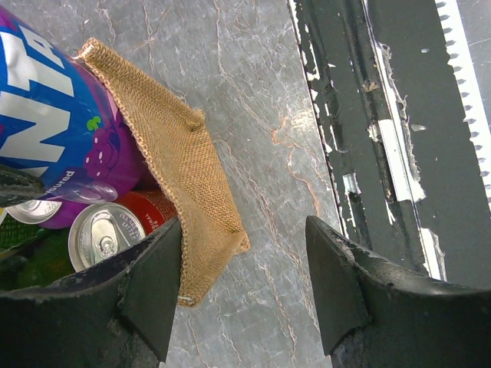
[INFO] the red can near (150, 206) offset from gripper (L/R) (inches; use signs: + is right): -2.3
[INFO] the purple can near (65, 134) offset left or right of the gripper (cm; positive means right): -6.3
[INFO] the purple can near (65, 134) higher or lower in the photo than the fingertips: higher
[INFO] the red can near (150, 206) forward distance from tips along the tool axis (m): 0.025
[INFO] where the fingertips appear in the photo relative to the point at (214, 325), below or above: above
